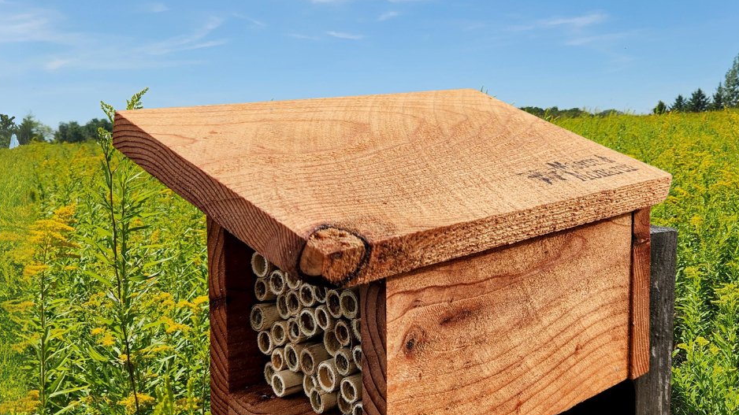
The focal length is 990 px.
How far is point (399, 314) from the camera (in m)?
0.464
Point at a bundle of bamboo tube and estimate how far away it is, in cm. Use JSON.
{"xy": [309, 339], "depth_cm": 55.5}
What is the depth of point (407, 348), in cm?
47.1
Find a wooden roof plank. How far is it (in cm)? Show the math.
Location: (381, 179)
Opposite edges: (117, 145), (666, 192)
Size in the image = sqrt((666 - 117)^2 + (192 - 145)^2) = 551 px
True size ≈ 28.7 cm
Depth = focal length * true size / size in the image = 990 * 28.7 / 551 = 51.6 cm
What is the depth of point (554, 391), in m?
0.563
